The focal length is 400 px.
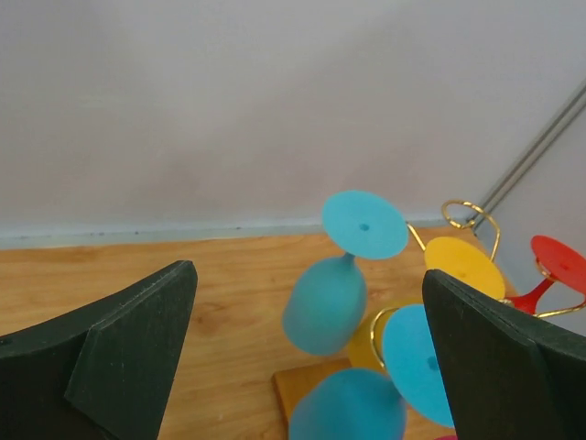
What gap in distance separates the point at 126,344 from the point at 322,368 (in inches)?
20.01

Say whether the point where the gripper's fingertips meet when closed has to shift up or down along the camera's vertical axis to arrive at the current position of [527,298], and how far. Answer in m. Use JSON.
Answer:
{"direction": "down", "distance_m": 0.058}

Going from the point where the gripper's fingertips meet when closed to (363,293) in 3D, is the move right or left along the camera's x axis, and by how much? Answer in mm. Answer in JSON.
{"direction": "right", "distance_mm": 64}

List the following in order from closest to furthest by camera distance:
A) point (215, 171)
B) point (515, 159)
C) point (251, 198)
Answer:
point (215, 171)
point (251, 198)
point (515, 159)

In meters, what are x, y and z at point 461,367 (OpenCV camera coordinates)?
(0.048, 0.042, 0.109)

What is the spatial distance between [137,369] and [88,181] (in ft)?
1.779

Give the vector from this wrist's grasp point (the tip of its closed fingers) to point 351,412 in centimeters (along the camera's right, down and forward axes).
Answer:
(3.7, 11.9, 13.3)

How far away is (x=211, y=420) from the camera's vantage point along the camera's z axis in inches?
19.40

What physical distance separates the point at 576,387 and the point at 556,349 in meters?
0.011

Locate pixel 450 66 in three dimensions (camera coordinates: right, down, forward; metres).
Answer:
(0.251, -0.245, 0.620)

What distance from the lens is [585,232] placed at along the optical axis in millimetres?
773

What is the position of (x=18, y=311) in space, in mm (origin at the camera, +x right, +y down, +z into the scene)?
(-353, 118, 517)

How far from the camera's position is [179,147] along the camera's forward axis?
58.0 centimetres

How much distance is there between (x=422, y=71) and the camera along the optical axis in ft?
2.006

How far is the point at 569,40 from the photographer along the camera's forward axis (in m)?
0.656

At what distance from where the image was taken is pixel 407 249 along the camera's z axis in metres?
0.830

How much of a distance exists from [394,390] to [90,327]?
246 millimetres

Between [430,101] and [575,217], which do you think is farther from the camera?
[575,217]

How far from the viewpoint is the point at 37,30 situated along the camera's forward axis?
41.7 cm

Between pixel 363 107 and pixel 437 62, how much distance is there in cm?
13.3

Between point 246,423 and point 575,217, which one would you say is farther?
point 575,217

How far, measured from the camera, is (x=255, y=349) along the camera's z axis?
1.886ft

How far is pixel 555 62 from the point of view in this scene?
684 millimetres

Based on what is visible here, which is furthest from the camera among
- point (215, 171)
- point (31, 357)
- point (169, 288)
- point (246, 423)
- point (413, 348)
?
point (215, 171)

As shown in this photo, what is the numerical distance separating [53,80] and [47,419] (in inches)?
19.36

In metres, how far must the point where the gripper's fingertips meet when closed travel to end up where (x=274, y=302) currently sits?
0.508

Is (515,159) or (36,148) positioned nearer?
(36,148)
